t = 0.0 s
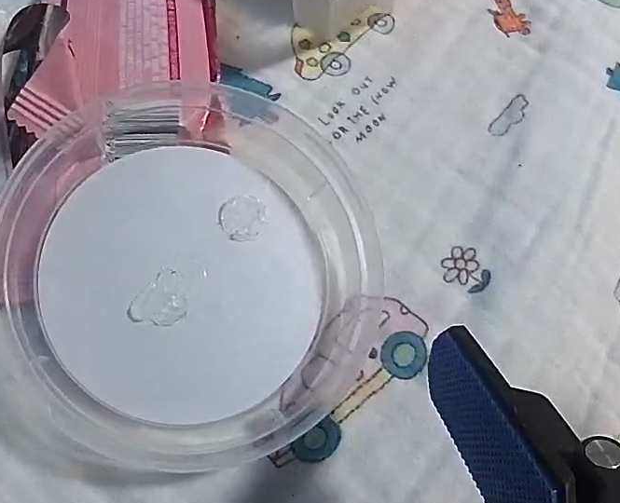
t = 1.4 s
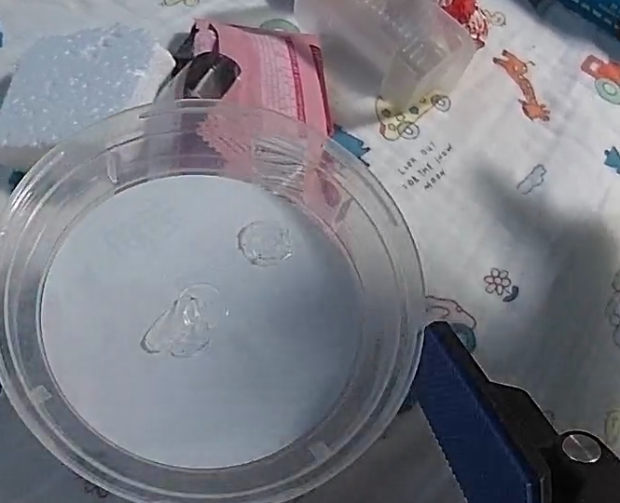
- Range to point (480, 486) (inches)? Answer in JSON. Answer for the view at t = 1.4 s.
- {"result_in": 3.6}
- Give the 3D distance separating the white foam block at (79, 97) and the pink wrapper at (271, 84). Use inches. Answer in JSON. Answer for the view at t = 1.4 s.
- {"result_in": 3.0}
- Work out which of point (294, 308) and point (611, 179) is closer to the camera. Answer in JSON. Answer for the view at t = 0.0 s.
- {"result": "point (294, 308)"}
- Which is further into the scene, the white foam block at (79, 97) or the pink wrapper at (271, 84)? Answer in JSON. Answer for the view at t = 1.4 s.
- {"result": "pink wrapper"}
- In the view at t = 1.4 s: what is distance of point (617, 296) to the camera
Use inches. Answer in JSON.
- {"result_in": 9.0}
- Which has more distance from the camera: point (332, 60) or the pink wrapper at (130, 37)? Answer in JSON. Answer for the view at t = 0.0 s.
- {"result": "point (332, 60)"}
